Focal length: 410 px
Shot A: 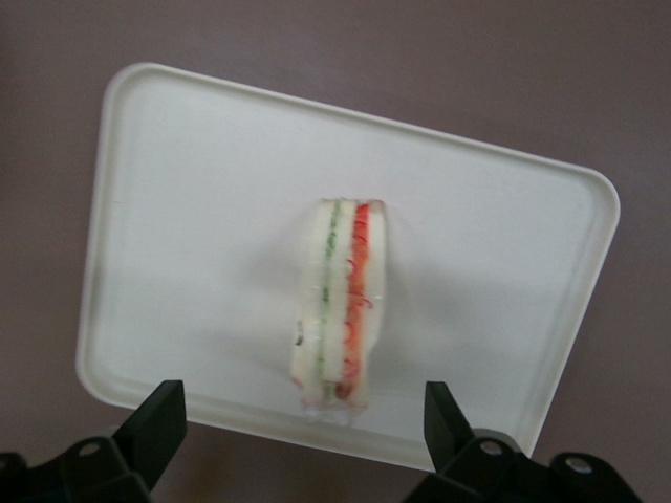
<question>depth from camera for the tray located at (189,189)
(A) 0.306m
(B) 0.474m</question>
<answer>A</answer>
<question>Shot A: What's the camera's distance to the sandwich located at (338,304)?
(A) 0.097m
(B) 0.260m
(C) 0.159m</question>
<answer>B</answer>
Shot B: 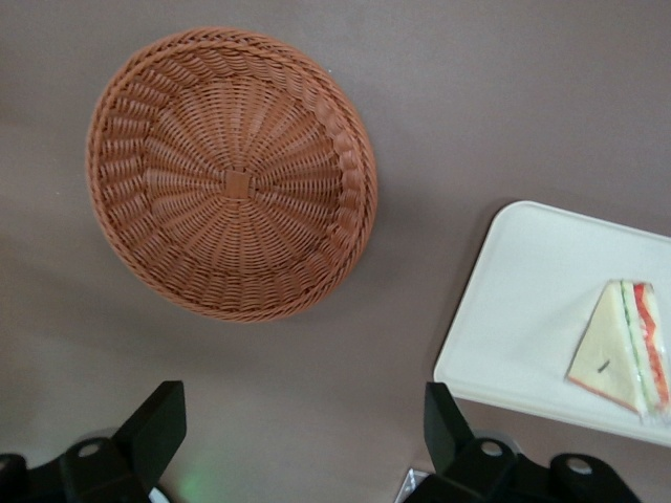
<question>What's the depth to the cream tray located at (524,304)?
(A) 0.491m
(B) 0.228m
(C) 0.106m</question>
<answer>A</answer>
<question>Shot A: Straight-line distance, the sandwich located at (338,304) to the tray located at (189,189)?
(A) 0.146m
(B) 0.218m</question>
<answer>A</answer>
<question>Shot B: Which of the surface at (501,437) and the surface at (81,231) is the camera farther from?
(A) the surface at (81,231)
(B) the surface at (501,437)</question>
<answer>B</answer>
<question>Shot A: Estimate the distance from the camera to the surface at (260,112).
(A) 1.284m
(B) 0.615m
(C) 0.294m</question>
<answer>C</answer>
